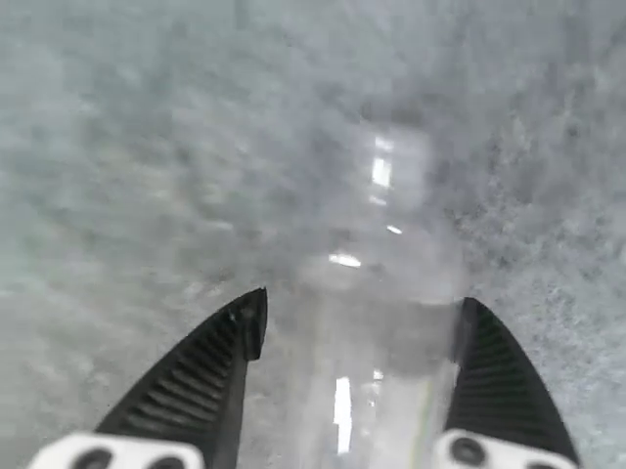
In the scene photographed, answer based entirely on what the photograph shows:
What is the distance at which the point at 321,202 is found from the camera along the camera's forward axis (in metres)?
0.130

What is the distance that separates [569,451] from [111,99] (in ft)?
0.425

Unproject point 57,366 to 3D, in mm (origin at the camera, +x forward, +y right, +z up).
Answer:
(148, -88, -44)

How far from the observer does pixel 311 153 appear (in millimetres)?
125

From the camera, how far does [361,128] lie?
12.3cm

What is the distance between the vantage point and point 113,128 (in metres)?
0.121

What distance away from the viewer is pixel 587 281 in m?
0.145

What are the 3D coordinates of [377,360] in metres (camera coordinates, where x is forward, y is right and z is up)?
(0.151, 0.019, -0.043)

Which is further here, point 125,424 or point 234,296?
point 234,296

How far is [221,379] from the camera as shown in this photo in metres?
0.096

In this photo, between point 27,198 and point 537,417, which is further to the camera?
point 27,198

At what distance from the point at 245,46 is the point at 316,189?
42 millimetres

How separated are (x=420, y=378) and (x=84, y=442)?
0.107m

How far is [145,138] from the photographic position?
0.400 ft

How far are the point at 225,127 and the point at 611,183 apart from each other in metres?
0.115

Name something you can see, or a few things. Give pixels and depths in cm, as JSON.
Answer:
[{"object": "bottle", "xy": [391, 245], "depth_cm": 13.6}]

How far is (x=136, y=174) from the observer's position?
4.94 inches

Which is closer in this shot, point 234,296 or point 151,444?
point 151,444
